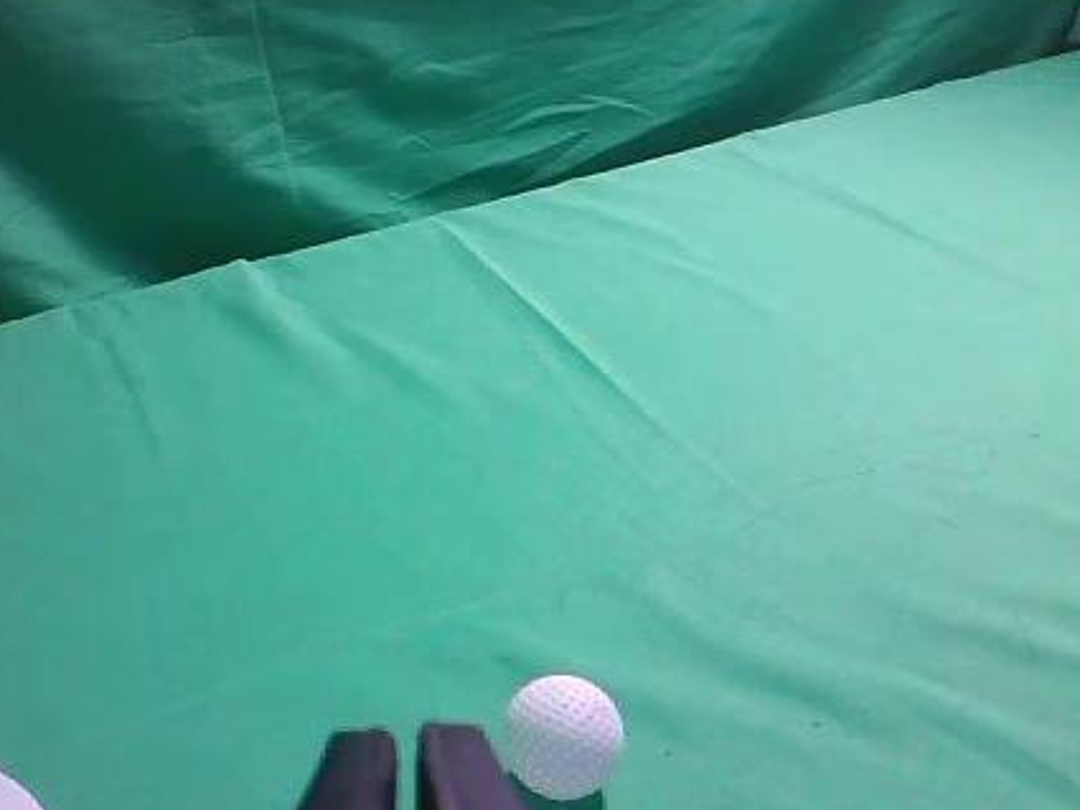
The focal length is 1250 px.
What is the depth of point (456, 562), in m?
0.53
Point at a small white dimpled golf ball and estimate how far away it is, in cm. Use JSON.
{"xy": [567, 737], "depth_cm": 39.6}
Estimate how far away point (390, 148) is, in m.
0.82
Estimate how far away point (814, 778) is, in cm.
41.6
